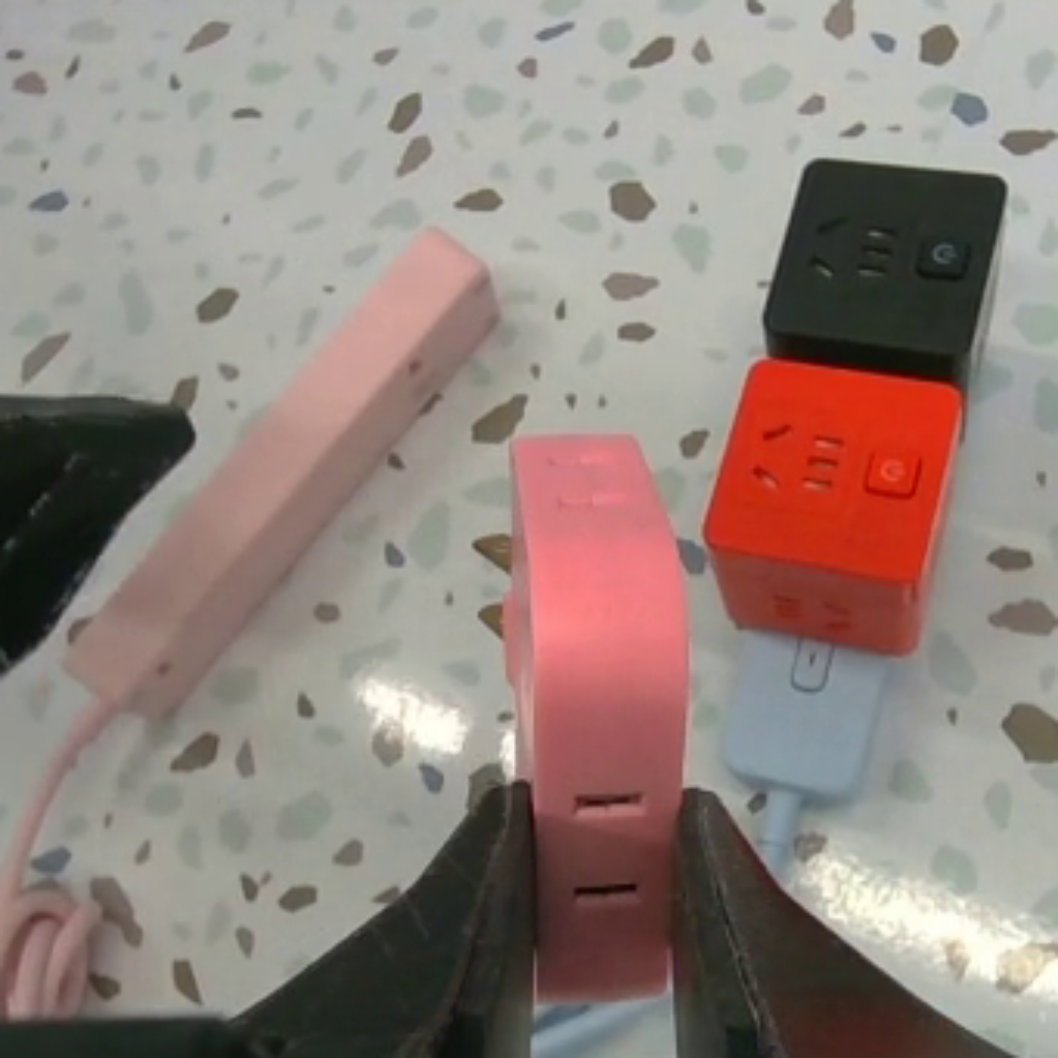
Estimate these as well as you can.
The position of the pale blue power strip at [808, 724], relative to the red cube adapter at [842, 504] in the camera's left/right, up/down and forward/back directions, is 0 centimeters left, 6 centimeters down and 5 centimeters forward.
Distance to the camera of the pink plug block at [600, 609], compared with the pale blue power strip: closer.
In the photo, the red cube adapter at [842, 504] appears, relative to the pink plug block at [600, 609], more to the right.
